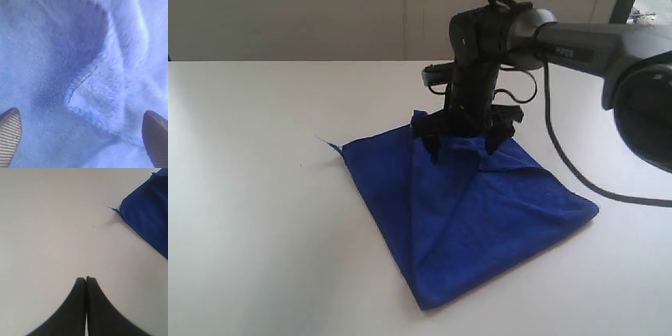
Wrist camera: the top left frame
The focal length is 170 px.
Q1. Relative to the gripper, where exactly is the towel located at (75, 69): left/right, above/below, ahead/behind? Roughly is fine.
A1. Left 4 mm, up 29 mm and forward 29 mm

